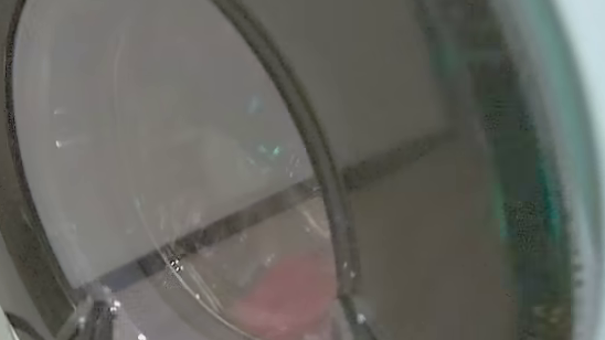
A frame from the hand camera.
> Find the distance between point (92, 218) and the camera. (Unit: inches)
Roughly 15.5 inches.
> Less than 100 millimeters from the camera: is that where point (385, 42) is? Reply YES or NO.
NO.
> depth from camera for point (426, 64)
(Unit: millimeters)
Roughly 171 millimeters.
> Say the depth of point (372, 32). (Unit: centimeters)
Roughly 17.9 centimeters.
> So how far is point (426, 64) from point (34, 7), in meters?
Roughly 0.261 meters.
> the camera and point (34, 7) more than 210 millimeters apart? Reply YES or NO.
YES.
